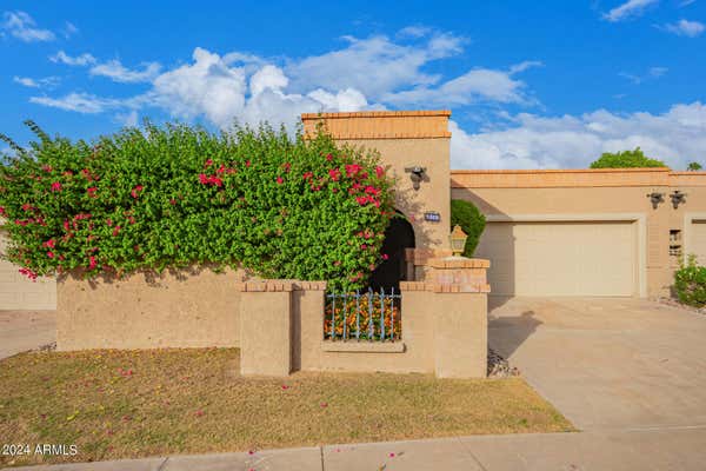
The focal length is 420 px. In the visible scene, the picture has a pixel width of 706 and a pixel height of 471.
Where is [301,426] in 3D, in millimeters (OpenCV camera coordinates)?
(-472, 1764, 3895)

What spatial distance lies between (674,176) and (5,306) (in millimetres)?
17502

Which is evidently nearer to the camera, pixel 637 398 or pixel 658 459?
pixel 658 459

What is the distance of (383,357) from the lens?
17.7ft

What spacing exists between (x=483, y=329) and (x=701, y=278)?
796 centimetres

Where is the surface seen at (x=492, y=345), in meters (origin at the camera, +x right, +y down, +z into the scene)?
(2.24, 1.77, 6.78)

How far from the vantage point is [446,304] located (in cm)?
519

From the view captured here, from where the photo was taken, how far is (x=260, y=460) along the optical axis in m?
3.32

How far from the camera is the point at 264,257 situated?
6.32 metres

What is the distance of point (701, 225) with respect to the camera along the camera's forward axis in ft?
38.1

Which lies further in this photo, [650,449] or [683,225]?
[683,225]

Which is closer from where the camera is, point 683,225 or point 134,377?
point 134,377

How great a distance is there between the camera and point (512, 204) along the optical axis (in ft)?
37.9

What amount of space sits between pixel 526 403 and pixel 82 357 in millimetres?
6103

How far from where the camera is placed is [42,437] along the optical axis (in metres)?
3.75

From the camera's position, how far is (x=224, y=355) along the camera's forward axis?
20.5ft

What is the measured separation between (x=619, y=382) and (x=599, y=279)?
7461mm

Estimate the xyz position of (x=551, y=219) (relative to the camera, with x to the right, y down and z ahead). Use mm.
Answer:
(5414, -434, 11523)

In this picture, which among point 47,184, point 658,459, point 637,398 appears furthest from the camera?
point 47,184

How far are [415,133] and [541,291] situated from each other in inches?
260

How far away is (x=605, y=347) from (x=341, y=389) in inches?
174

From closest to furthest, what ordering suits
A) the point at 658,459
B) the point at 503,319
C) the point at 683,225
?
the point at 658,459
the point at 503,319
the point at 683,225

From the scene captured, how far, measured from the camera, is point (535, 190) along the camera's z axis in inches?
454
